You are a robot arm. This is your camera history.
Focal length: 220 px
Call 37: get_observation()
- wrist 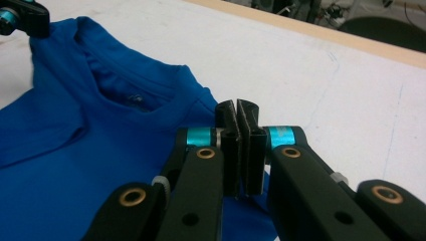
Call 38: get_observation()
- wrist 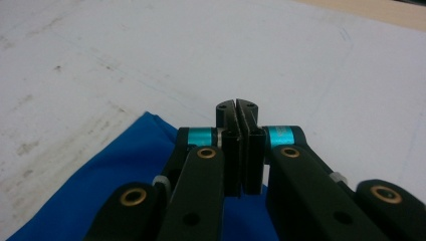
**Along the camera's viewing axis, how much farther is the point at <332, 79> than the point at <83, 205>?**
33 mm.

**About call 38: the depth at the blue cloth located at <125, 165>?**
186 mm.

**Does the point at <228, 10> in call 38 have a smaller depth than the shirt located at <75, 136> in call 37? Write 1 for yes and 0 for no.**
0

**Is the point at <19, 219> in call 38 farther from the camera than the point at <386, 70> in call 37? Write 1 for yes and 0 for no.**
0

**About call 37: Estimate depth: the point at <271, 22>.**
360 mm.

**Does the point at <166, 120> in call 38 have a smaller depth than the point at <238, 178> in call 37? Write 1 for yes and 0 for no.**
0

